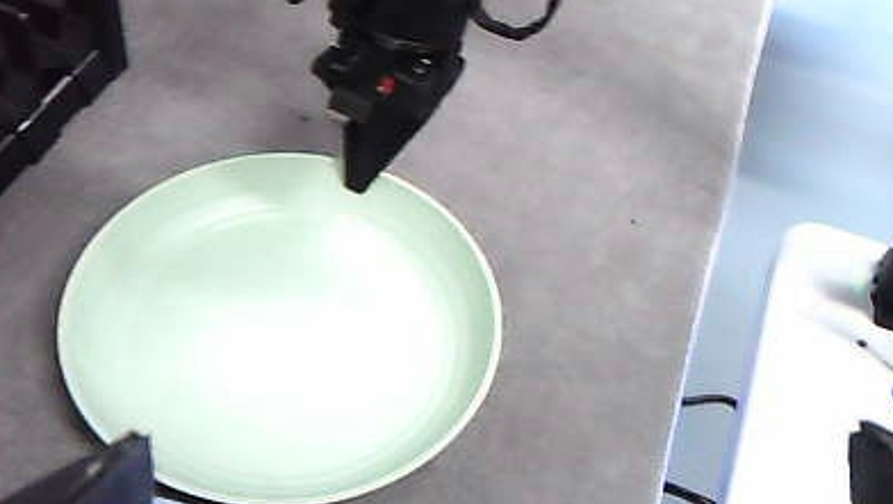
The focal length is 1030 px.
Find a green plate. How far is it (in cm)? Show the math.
Location: (290, 329)
Edges: (58, 330), (500, 330)
Apparent span = 500 − 58 = 442 px
True span ≈ 20.3 cm
Distance from the camera = focal length × true span ÷ apparent span = 1030 × 20.3 ÷ 442 = 47.3 cm
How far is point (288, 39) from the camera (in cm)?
64.3
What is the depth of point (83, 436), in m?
0.46
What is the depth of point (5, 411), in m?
0.46
